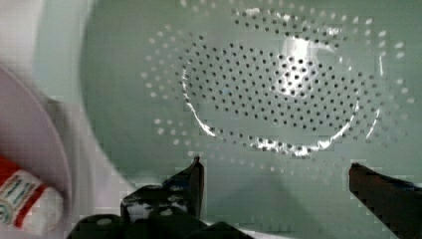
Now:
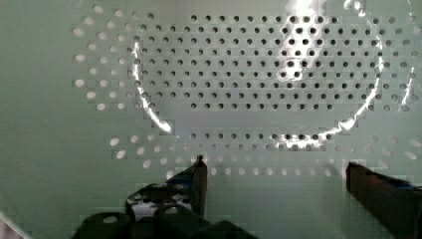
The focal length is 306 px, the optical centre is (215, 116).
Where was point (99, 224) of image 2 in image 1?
on the gripper
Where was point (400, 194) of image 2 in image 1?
on the gripper
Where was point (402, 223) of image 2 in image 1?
on the gripper
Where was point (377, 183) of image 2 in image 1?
on the gripper
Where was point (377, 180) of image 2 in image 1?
on the gripper
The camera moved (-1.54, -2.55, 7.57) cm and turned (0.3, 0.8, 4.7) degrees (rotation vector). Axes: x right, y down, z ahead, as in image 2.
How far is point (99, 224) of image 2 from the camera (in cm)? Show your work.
In image 1: it moves with the camera, so can't triangulate
Depth by eye ≈ 9.5 cm
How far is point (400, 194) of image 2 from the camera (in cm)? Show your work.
In image 1: it moves with the camera, so can't triangulate
Depth by eye ≈ 12.4 cm
